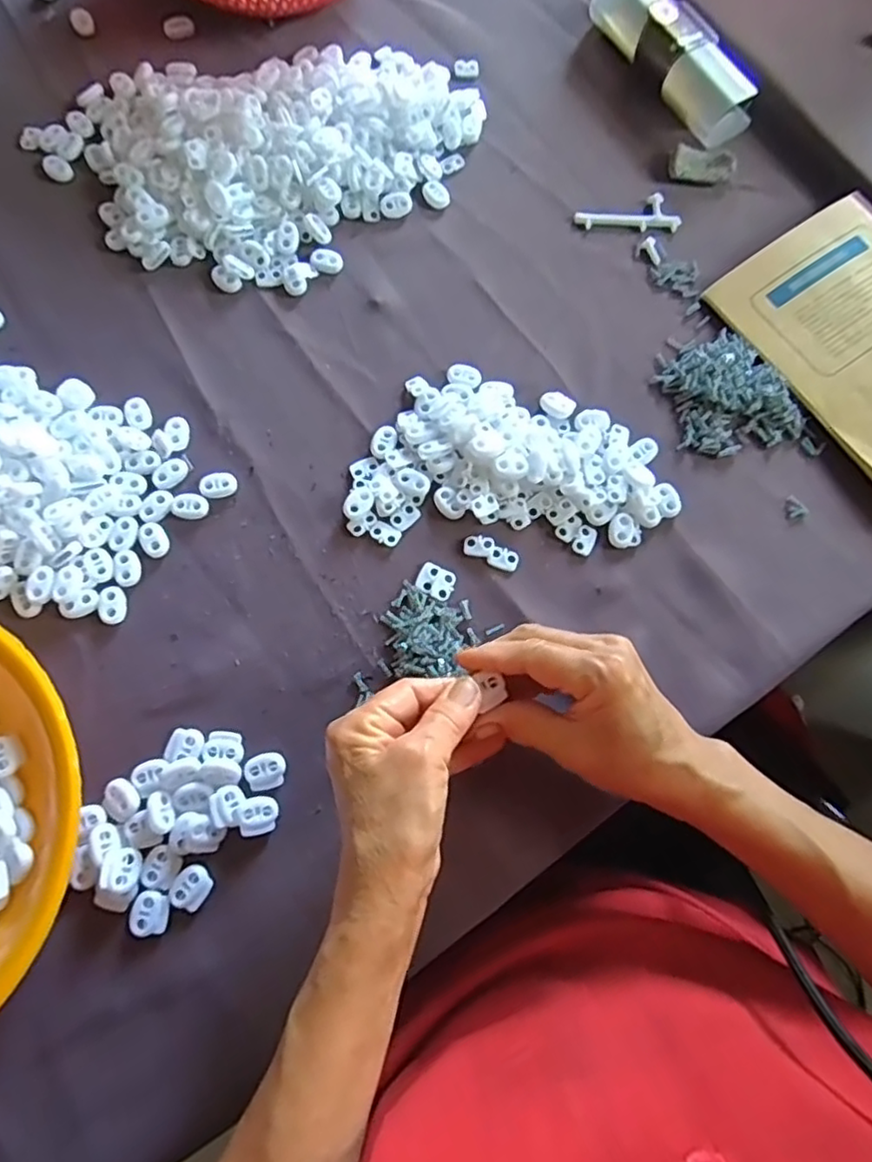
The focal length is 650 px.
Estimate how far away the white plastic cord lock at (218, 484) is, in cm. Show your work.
Edges: (198, 486), (238, 486)
Actual span ≈ 2.5 cm
Span in pixels = 238 - 198 = 40 px
Distance = focal length · actual span / span in pixels = 650 · 2.5 / 40 = 40.6 cm
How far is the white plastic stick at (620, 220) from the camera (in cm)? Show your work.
Edges: (572, 216), (680, 218)
Actual span ≈ 7.8 cm
Span in pixels = √((680 - 572)² + (218 - 216)²) = 108 px
Distance = focal length · actual span / span in pixels = 650 · 7.8 / 108 = 46.9 cm
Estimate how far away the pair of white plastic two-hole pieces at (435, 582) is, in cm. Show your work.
Edges: (418, 573), (453, 591)
Actual span ≈ 2.4 cm
Span in pixels = √((453 - 418)² + (591 - 573)²) = 39 px
Distance = focal length · actual span / span in pixels = 650 · 2.4 / 39 = 40.0 cm
